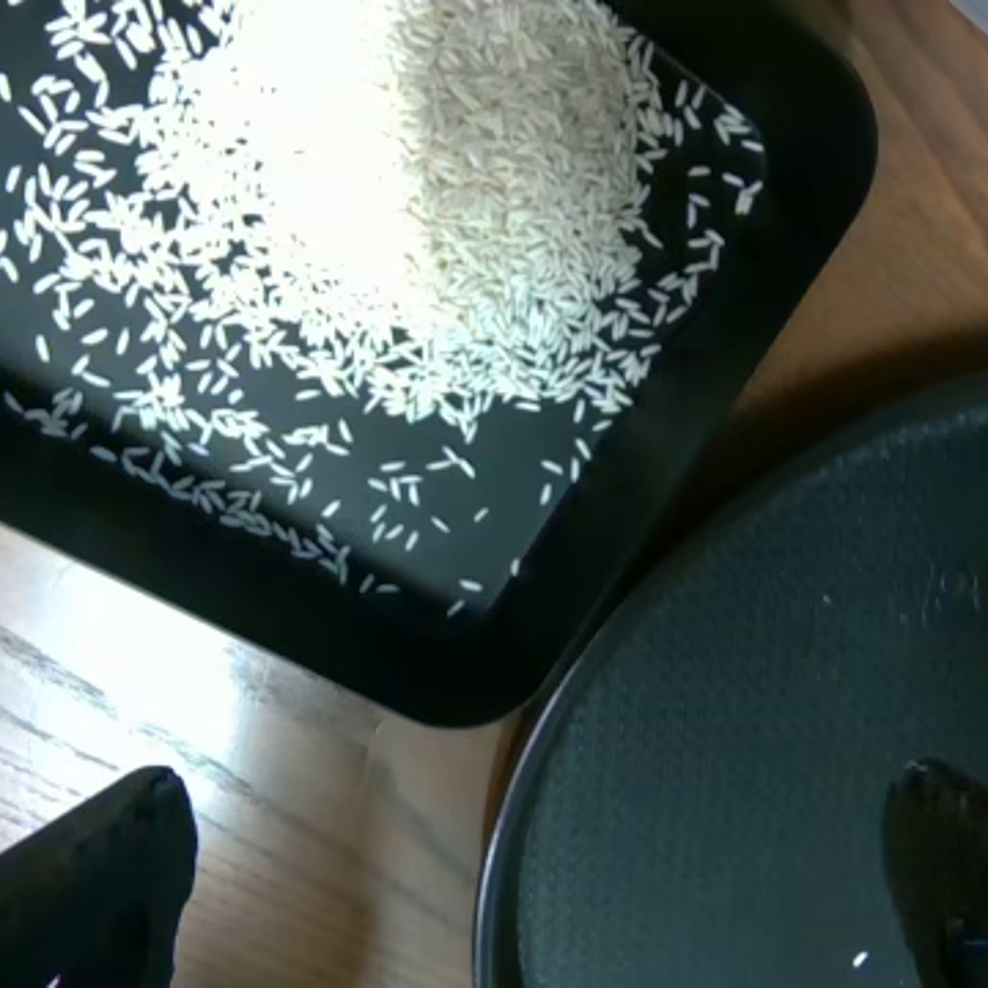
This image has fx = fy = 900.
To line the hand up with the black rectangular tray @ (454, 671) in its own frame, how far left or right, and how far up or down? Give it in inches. left 0.9, down 3.2
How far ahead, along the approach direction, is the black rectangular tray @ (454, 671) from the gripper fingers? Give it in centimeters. 13.1
